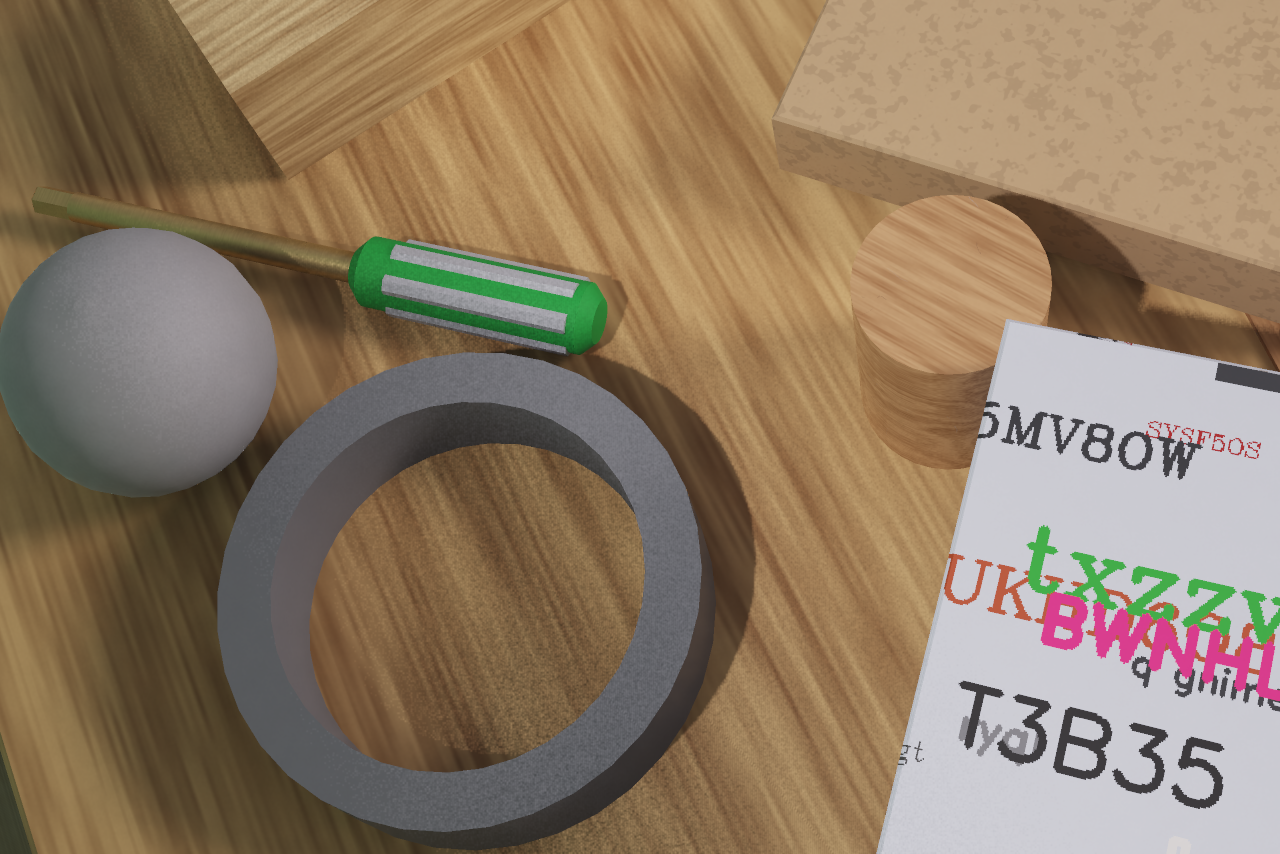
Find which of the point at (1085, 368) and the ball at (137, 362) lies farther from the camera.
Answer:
The ball at (137, 362), I'd say.
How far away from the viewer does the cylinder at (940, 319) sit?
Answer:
It's roughly 12.9 inches from the lens.
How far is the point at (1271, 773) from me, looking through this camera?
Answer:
That's 10.7 inches.
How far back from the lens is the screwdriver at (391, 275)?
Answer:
About 15.3 inches from the camera.
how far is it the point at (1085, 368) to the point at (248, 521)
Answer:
About 6.7 inches, straight-line.
